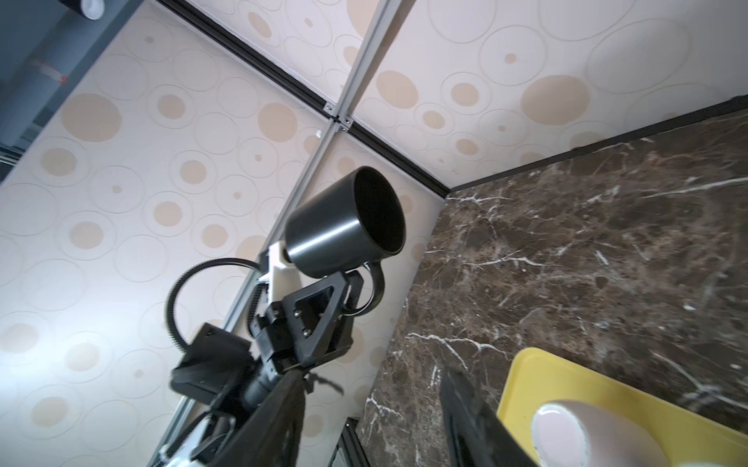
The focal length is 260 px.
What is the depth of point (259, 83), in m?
0.727
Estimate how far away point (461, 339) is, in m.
0.531
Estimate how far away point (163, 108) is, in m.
0.644
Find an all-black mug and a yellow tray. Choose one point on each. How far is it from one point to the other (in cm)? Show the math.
All-black mug: at (346, 229), depth ≈ 21.6 cm
Yellow tray: at (544, 378), depth ≈ 36.6 cm
Offset across the image ≈ 32.6 cm
Depth offset = 36.6 - 21.6 = 15.0 cm
Distance = √(offset across the image² + depth offset²) = √(32.6² + 15.0²) = 35.9 cm
